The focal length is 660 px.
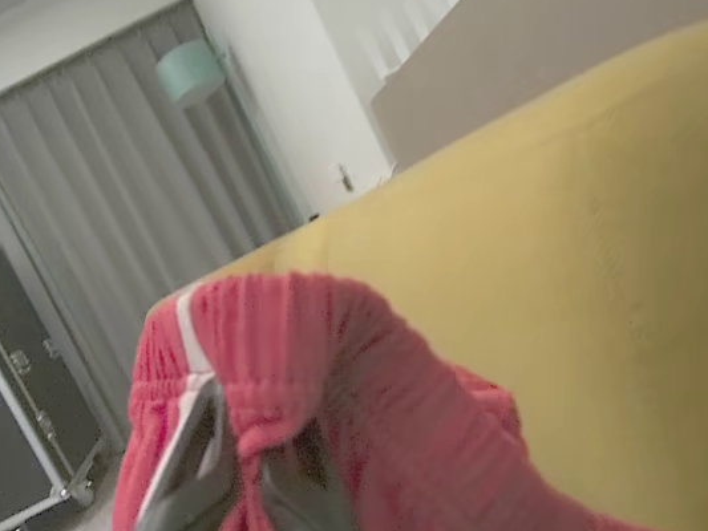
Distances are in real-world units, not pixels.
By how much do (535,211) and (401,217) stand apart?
356 mm

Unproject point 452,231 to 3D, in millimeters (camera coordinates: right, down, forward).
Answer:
(99, -33, 713)

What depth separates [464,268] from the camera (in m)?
0.705

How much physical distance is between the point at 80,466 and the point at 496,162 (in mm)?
2528

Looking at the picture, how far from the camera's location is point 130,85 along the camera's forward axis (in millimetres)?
3441

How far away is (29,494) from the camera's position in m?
2.265

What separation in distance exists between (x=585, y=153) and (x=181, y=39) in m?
3.361

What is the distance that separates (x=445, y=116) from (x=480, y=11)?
11.69 inches

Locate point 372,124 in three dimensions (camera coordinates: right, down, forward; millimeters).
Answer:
(42, -368, 1816)

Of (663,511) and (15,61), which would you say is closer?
(663,511)

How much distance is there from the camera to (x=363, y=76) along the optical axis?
1.796 metres

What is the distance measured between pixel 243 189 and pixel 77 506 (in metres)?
1.825

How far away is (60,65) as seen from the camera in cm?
334.8

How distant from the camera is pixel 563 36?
3.155 ft

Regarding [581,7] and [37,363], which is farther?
[37,363]

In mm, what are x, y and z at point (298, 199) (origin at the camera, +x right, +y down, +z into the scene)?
(-286, -326, 3362)

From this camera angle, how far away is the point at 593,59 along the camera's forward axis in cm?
92.4

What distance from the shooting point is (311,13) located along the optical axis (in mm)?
1816

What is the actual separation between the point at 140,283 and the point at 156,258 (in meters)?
0.161

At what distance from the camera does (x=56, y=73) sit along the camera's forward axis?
3.361 metres

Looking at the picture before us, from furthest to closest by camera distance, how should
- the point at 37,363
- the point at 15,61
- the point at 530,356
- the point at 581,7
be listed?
the point at 15,61 > the point at 37,363 > the point at 581,7 > the point at 530,356

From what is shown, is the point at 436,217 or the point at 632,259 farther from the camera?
the point at 436,217

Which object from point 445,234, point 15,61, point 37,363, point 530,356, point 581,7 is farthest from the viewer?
point 15,61
